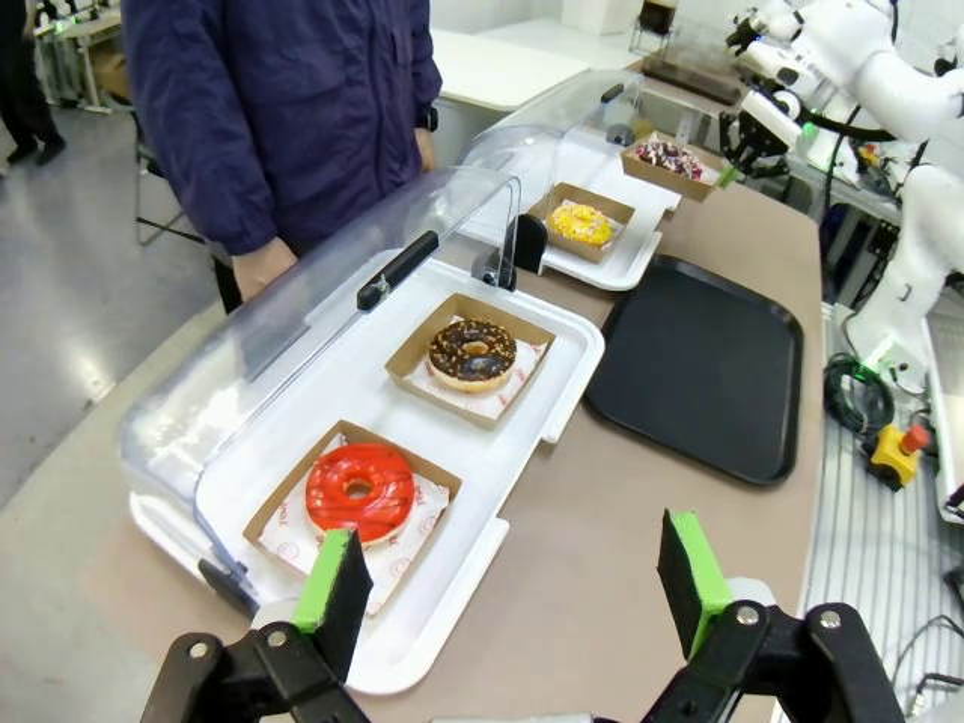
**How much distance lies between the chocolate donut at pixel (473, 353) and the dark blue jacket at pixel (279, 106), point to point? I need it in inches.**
about 14.6 inches

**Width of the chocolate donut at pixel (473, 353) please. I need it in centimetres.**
about 9.0 centimetres

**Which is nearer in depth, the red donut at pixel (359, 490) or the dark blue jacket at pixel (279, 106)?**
the red donut

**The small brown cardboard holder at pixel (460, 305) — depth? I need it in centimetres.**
about 62.6 centimetres

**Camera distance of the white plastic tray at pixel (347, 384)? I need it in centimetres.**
about 55.1 centimetres

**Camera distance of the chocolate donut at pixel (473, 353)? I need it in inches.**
about 22.5 inches

